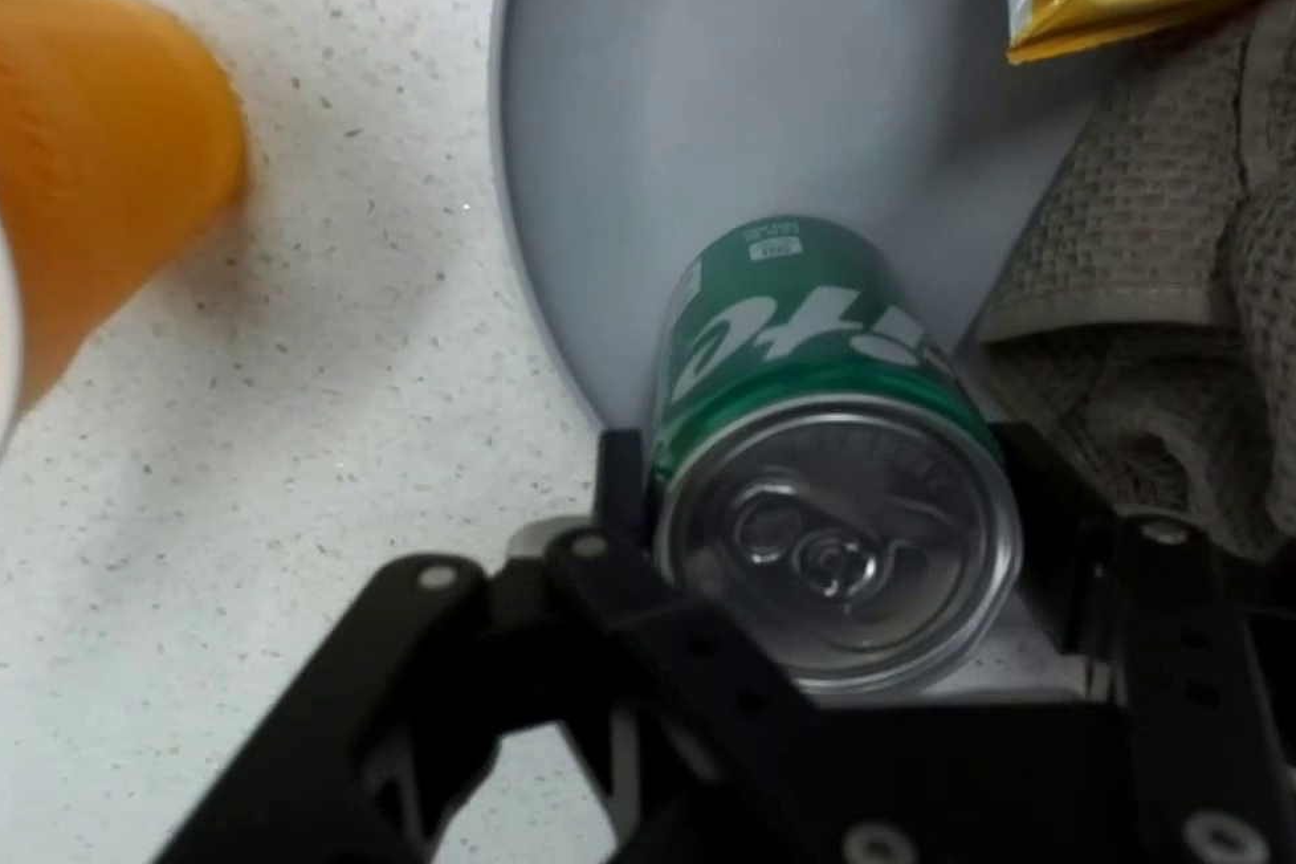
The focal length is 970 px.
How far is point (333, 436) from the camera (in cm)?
25.4
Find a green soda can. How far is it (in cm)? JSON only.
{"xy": [838, 514], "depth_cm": 15.2}
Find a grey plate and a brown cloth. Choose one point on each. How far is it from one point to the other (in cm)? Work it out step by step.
Grey plate: at (750, 64), depth ~ 21.5 cm
Brown cloth: at (1227, 329), depth ~ 19.1 cm
Difference in the image plane ~ 10.9 cm
Depth difference = 21.5 - 19.1 = 2.4 cm
Total distance = sqrt(difference in the image plane**2 + depth difference**2) = sqrt(10.9**2 + 2.4**2) = 11.2 cm
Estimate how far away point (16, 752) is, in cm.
29.6
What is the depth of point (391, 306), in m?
0.240
